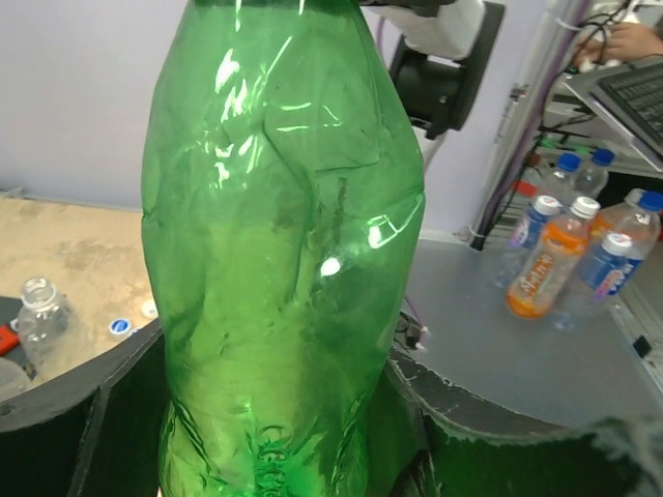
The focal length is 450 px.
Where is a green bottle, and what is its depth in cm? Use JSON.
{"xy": [284, 165], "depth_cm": 7.6}
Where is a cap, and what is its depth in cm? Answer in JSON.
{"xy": [653, 201], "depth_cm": 65.7}
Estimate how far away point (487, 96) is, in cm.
76.8
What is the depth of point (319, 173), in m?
0.08
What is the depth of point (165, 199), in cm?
8.1
